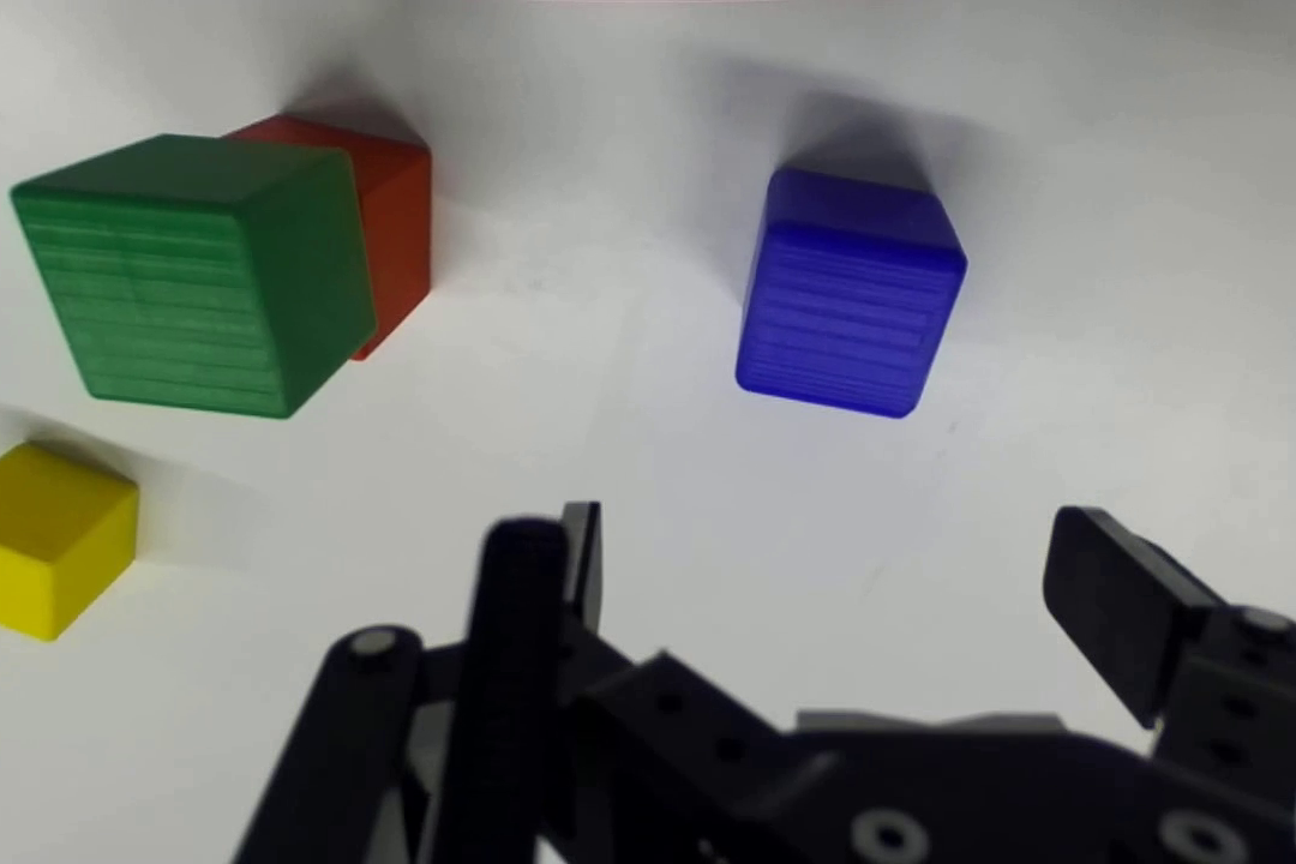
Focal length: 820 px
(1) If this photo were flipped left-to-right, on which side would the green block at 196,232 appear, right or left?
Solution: right
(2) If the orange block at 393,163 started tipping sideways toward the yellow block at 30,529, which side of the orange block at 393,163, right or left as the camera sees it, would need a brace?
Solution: left
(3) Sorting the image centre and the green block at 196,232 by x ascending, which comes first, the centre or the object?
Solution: the object
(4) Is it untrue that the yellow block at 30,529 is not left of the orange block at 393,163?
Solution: yes
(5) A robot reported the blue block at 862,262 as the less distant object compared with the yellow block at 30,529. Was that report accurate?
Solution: yes
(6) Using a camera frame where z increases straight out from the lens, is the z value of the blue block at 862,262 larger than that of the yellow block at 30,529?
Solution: no
